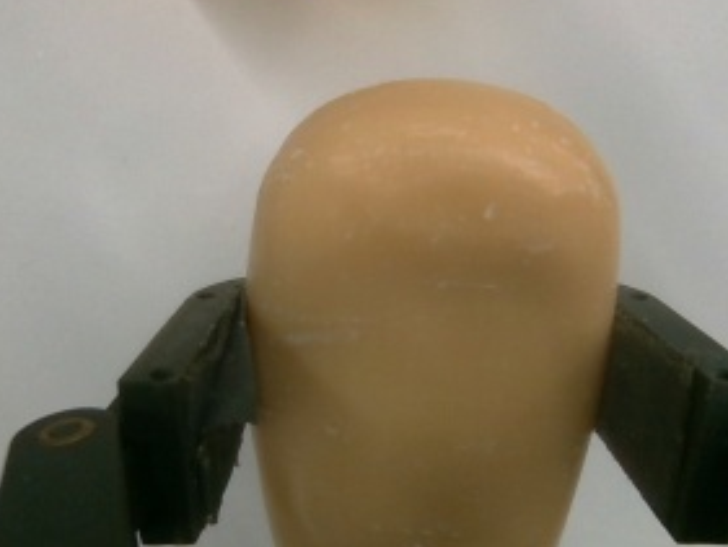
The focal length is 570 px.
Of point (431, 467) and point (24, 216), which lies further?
point (24, 216)

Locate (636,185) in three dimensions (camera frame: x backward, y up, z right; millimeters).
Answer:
(-177, 28, 86)

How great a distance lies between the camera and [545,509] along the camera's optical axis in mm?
91

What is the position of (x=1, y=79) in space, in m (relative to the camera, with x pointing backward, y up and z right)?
(-0.159, 0.055, -0.103)

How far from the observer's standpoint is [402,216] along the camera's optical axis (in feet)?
0.248

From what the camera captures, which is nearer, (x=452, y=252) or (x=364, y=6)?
(x=452, y=252)

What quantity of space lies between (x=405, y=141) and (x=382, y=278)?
0.019m

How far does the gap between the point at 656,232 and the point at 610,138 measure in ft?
0.108

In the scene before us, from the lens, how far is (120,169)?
16.0cm

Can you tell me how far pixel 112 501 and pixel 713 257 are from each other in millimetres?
187

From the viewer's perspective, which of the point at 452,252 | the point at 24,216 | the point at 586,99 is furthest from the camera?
the point at 586,99

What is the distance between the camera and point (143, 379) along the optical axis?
0.216ft

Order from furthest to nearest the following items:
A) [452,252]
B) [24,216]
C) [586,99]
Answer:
[586,99] > [24,216] > [452,252]

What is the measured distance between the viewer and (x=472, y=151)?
0.075 meters

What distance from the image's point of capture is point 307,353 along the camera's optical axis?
0.083m

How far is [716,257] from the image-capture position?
0.587 ft

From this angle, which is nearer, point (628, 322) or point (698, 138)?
point (628, 322)

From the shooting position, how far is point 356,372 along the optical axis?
0.082 meters

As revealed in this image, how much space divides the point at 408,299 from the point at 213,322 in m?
0.028

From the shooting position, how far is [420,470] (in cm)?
8.5

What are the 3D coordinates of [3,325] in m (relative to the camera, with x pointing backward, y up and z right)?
(-0.154, -0.014, -0.099)

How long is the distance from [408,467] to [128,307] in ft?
0.346

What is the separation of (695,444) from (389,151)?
5.4 cm
